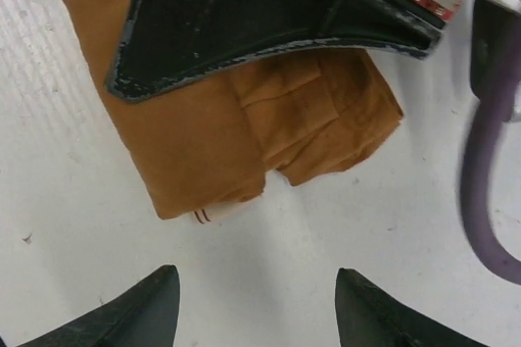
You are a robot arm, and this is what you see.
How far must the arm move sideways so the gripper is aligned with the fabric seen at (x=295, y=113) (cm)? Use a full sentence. Measured left/right from the fingertips, the fabric seen at (x=295, y=113) sits 1.8 cm right.
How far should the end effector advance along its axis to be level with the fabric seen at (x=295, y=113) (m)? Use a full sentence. Projected onto the approach axis, the distance from the fingertips to the fabric seen at (x=295, y=113) comes to 0.086 m.
